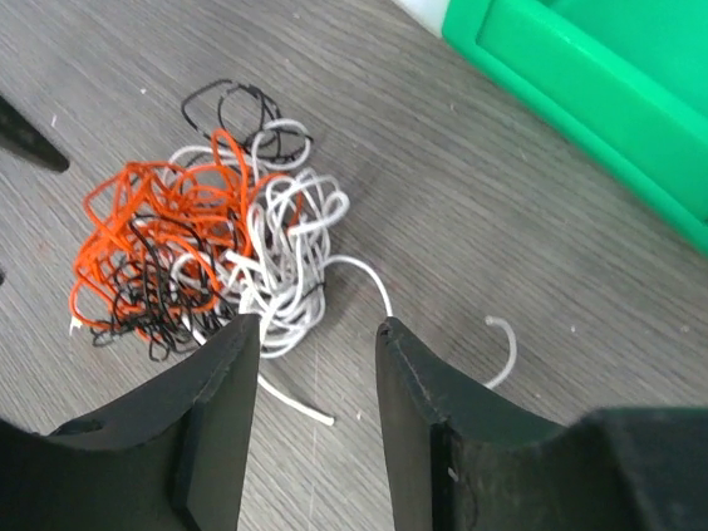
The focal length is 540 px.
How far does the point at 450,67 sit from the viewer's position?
222 mm

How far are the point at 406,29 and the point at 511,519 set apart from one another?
0.22 meters

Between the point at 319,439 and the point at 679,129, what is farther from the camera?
the point at 319,439

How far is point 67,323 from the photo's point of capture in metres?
0.28

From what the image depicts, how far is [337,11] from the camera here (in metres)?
0.25

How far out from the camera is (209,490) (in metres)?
0.09

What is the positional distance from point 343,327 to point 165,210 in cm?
8.4

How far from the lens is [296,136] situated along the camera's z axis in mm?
245

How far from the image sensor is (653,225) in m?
0.19

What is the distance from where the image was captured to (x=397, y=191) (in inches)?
8.77

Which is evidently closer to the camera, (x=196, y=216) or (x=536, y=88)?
(x=536, y=88)

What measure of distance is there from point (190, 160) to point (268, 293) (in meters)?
0.10

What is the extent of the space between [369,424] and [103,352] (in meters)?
0.15

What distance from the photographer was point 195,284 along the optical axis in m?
0.21

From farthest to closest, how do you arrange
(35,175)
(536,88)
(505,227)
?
(35,175)
(505,227)
(536,88)

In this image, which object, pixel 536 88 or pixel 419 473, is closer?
pixel 419 473

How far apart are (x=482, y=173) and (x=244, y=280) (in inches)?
3.91

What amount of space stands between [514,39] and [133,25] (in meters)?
0.22

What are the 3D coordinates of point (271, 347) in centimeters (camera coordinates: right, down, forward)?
(-3.5, 3.4, 22.8)

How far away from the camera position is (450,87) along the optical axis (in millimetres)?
221

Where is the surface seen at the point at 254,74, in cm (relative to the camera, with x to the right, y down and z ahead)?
(-4.8, -9.2, 25.9)

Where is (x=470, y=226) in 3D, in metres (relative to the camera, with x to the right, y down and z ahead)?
(0.044, -0.015, 0.210)

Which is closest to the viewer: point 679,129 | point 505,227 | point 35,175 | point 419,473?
point 419,473
